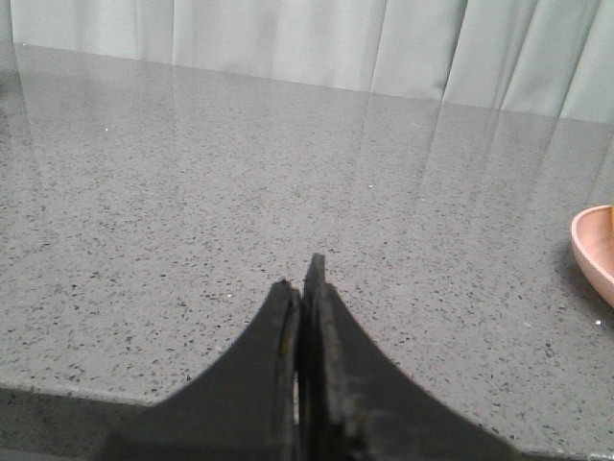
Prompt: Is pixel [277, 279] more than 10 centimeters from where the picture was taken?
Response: Yes.

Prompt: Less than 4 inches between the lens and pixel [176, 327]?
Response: No.

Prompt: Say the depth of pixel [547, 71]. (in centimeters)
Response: Approx. 73.6 centimeters.

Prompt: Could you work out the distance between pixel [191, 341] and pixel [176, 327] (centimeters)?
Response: Approx. 1.2 centimeters.

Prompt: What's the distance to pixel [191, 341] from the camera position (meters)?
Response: Approx. 0.211 meters.

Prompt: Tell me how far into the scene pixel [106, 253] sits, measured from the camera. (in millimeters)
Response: Approx. 265 millimeters.

